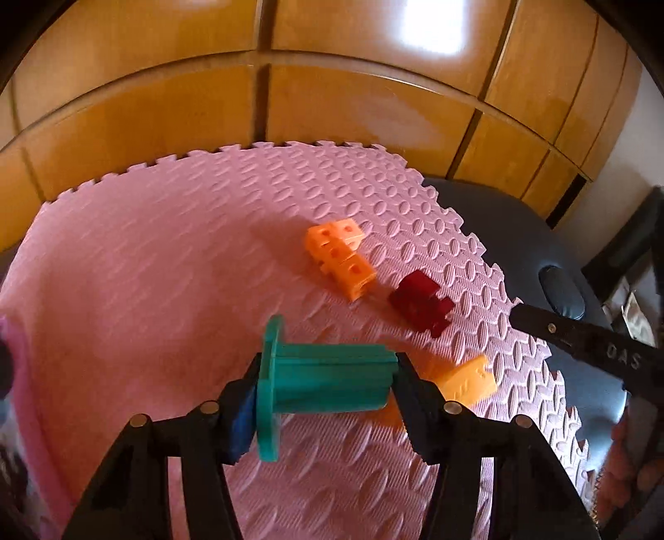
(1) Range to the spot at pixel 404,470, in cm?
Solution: 11.5
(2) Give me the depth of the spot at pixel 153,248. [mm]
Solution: 172
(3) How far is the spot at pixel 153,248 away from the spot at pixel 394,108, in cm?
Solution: 37.5
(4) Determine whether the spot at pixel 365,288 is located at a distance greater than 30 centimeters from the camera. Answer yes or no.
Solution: no
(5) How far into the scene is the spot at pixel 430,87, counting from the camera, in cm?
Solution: 28.8
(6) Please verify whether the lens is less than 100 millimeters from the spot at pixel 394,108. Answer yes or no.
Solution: no
